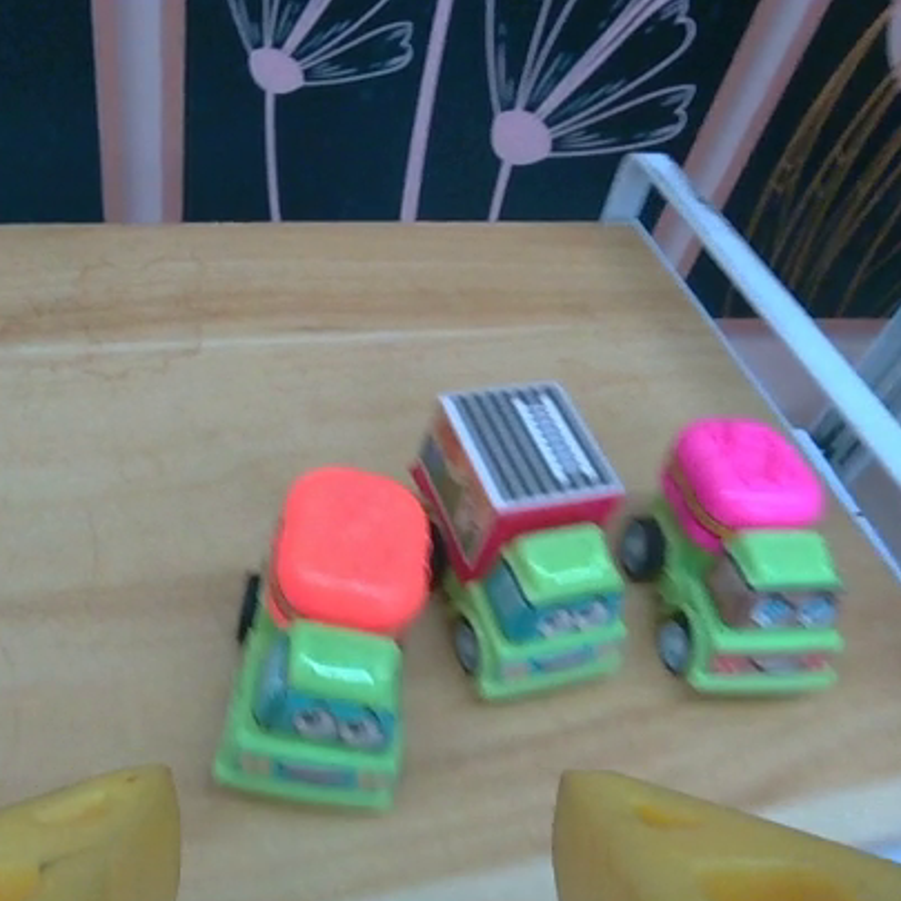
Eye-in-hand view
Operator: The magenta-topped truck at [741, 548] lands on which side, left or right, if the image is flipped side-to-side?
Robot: left
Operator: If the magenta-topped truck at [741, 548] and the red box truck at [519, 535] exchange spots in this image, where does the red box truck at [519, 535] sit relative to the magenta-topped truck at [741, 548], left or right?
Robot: right
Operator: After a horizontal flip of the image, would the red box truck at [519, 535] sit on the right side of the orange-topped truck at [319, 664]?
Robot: no
